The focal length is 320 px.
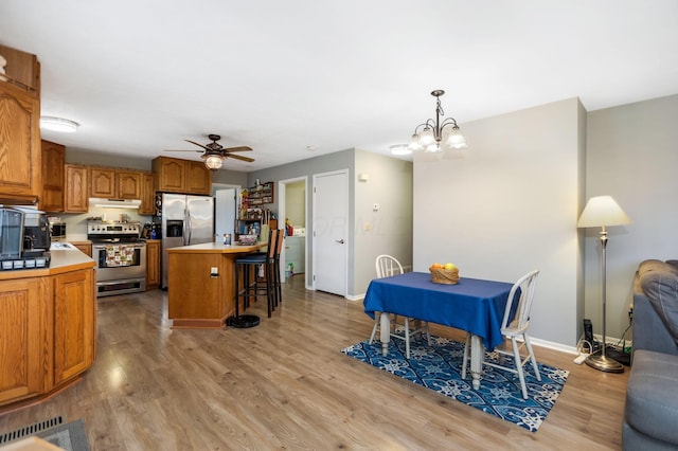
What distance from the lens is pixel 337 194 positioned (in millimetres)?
5312

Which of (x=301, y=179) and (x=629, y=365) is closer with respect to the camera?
(x=629, y=365)

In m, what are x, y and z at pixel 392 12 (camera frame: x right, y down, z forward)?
(0.31, -1.25, 1.87)

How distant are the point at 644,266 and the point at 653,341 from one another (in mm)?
879

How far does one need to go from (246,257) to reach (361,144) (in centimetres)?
239

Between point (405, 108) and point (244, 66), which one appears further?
point (405, 108)

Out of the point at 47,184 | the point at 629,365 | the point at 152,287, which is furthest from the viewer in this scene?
the point at 152,287

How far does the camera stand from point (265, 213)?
21.5 feet

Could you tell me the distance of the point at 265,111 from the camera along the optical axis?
11.6ft

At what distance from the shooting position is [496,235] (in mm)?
3559

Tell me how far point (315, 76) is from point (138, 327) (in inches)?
134

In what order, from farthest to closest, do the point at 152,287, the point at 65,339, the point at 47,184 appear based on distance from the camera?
the point at 152,287
the point at 47,184
the point at 65,339

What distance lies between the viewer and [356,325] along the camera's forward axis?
3834mm

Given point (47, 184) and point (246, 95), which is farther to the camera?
point (47, 184)

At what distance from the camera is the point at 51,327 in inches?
87.2

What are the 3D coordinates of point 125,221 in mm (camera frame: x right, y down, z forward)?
(-3888, -68, 5812)

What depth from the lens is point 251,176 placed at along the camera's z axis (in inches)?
289

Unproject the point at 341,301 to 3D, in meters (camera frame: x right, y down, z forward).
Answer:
(0.04, 1.19, 5.01)

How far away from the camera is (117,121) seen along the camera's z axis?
387 cm

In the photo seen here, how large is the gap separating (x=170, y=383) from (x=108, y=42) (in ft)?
8.22

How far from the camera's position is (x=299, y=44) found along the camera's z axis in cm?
222

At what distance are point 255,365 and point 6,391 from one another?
1581mm

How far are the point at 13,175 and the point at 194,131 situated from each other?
2.25 m
